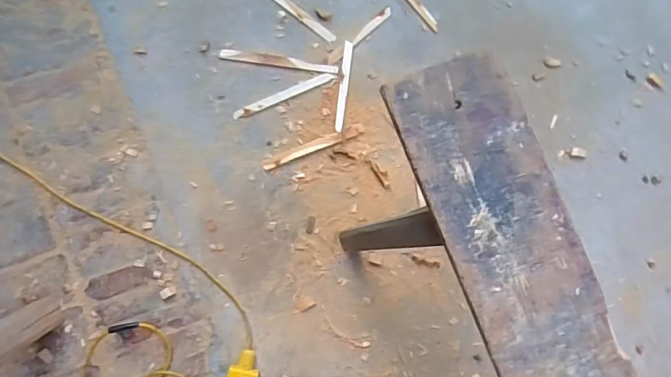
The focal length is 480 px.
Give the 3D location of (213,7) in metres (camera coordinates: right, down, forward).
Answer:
(-0.289, -0.430, 1.148)

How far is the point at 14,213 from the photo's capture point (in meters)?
1.044

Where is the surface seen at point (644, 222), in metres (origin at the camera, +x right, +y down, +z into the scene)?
(0.754, 0.084, 1.180)

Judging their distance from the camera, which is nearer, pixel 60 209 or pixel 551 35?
pixel 60 209

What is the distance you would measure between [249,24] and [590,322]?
3.114 feet

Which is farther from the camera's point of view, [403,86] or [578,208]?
[578,208]

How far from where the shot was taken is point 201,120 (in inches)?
43.12

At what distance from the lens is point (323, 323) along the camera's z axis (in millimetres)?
1060

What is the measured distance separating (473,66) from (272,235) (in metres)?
0.640

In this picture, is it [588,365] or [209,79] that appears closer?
[588,365]

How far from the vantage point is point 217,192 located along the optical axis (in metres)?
1.078

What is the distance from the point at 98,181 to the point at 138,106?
0.625ft

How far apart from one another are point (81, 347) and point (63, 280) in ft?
0.489

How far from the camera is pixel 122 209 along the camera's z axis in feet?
3.498

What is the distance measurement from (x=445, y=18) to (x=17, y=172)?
1055mm

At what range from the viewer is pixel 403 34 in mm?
1203

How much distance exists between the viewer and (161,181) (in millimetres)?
1066

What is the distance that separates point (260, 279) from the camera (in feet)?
3.486

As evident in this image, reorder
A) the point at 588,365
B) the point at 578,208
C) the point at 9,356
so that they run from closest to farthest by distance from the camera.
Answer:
the point at 588,365 → the point at 9,356 → the point at 578,208

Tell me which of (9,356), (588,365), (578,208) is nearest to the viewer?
(588,365)

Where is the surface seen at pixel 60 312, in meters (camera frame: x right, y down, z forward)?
(-0.580, 0.262, 1.019)

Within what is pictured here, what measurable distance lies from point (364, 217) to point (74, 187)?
0.648 m

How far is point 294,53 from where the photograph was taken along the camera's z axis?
3.776ft
